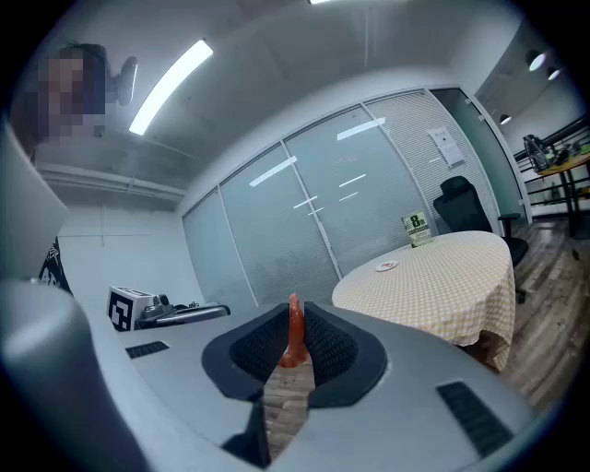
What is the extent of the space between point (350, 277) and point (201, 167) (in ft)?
8.59

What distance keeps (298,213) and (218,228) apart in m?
1.17

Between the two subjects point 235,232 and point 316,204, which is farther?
point 235,232

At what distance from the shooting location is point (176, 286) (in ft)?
5.59

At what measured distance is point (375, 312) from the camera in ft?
1.45

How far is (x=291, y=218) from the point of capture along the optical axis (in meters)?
1.50

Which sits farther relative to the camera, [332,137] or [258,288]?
[258,288]

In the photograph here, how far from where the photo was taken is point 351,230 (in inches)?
51.88

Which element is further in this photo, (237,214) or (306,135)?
(237,214)

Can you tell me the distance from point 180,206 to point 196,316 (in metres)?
2.84

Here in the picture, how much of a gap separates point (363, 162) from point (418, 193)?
2.124 ft

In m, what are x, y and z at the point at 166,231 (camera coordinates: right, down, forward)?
(-2.174, -0.057, 1.849)

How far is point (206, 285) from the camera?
6.341 feet

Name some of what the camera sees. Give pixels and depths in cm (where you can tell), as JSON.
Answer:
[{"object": "dark office chair", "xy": [457, 205]}, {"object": "orange shrimp", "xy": [293, 331], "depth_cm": 9.8}, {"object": "plate", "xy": [387, 266], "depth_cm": 80.0}]

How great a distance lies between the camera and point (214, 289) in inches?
74.20

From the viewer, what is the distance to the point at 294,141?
1484mm

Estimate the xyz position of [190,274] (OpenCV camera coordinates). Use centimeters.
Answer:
(-175.4, 65.1, 195.7)

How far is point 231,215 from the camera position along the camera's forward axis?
5.732 feet
